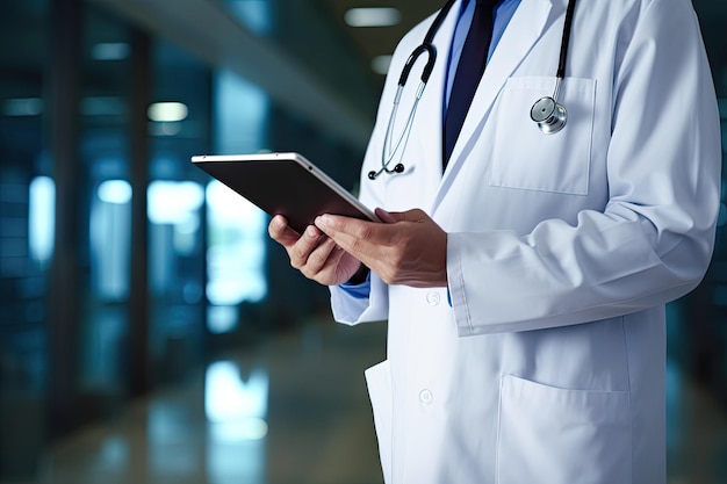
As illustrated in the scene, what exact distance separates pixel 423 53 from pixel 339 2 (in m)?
5.38

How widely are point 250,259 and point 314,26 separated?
7.81ft

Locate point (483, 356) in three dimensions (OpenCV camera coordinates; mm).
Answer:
(182, 174, 1124)

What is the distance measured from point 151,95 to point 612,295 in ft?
16.7

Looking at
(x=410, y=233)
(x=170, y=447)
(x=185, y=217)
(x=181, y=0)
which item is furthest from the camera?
(x=185, y=217)

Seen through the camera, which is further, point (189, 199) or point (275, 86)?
point (275, 86)

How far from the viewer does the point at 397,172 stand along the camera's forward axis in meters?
1.33

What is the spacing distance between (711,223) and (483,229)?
12.5 inches

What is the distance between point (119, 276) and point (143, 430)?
4.17ft

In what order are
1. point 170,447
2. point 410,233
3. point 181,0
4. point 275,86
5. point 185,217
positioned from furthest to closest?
point 275,86 > point 185,217 > point 181,0 > point 170,447 > point 410,233

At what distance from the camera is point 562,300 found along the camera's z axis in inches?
39.1

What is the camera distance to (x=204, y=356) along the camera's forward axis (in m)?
6.54

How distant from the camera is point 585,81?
1.11 meters

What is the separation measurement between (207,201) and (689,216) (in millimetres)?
6014

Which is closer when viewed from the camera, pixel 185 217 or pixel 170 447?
pixel 170 447

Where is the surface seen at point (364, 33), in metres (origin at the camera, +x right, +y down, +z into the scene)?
(0.01, -2.10, 7.47)

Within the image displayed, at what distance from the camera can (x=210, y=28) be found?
5770mm

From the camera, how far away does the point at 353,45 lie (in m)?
8.09

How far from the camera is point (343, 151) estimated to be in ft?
35.8

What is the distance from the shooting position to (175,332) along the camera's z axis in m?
6.04

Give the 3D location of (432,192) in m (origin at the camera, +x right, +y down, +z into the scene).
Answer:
(0.12, -0.08, 1.24)

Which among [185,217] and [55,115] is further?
[185,217]

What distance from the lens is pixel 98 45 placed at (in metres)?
4.94
